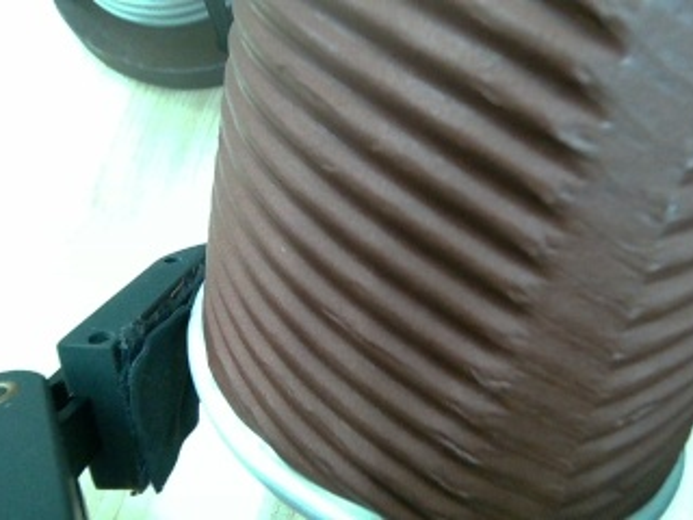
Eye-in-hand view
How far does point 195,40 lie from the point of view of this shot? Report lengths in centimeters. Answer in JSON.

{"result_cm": 18.3}

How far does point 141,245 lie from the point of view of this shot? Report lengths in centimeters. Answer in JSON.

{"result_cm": 17.7}

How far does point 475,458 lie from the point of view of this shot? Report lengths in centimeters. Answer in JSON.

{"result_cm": 4.9}

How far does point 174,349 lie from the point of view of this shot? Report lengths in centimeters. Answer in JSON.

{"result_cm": 7.8}

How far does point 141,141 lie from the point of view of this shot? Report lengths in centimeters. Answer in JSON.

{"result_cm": 18.7}

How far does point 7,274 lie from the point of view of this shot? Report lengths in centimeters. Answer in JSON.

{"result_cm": 17.5}

